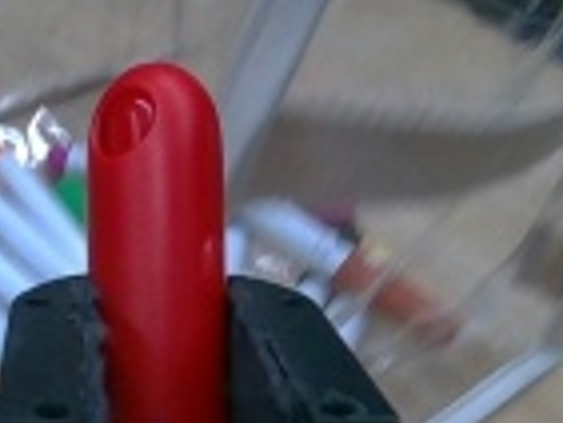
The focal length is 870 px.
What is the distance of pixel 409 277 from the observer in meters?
0.38

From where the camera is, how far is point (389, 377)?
0.34m

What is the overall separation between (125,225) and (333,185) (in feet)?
0.24

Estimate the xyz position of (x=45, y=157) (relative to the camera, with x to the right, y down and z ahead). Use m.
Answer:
(-0.106, -0.025, 0.382)

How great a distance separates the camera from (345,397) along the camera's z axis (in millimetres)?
80

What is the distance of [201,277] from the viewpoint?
0.10 meters

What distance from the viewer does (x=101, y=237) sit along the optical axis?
10.2 cm

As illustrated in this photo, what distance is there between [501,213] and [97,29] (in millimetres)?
229

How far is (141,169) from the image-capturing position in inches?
3.99

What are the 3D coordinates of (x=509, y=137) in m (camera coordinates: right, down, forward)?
(0.043, -0.014, 0.187)

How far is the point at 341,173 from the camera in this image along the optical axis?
0.547 feet

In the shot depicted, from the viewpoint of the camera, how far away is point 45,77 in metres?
0.44

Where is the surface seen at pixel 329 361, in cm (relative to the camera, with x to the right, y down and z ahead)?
(0.4, 1.5, 8.7)

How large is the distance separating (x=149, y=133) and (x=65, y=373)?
1.38 inches

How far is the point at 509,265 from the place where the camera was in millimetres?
408
